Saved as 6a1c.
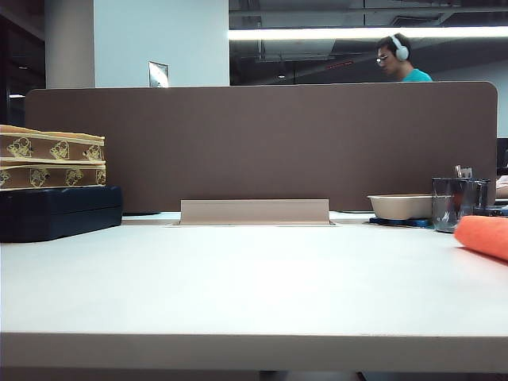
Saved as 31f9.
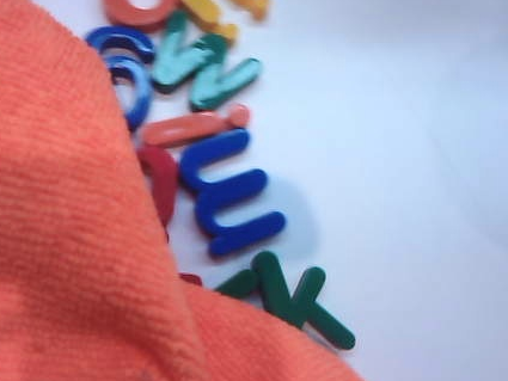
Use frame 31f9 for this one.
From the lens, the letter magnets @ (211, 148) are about 6.1 inches away.
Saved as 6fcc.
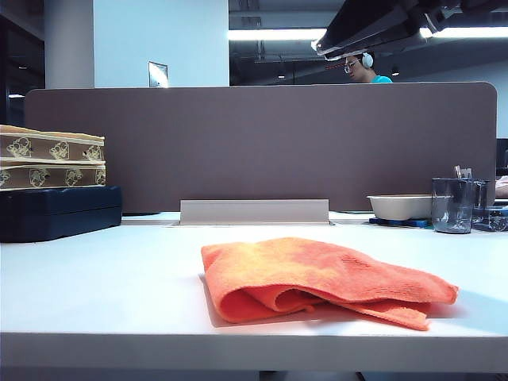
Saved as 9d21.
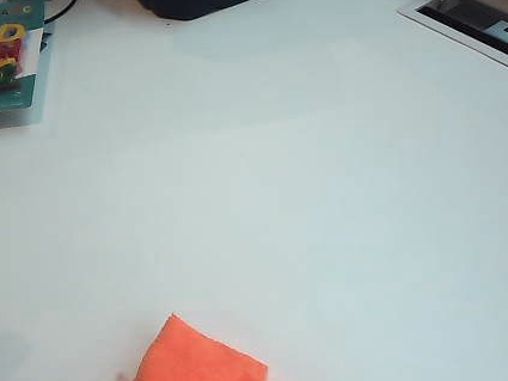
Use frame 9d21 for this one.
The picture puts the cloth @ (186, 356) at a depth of 12.2 inches.
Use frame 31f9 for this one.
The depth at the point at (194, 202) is 6.1 inches.
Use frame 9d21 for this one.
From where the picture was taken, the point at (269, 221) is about 16.3 inches away.
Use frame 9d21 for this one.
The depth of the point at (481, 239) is 15.7 inches.
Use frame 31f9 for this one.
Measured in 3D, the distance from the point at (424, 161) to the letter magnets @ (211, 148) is 2.6 inches.
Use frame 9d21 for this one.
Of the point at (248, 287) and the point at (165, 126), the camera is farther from the point at (165, 126).
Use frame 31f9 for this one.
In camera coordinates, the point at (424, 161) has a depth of 6.8 inches.
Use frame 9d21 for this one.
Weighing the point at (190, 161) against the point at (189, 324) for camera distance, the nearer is the point at (189, 324).
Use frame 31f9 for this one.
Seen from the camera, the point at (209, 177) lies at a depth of 6.2 inches.
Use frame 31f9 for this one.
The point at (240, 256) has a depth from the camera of 6.1 inches.
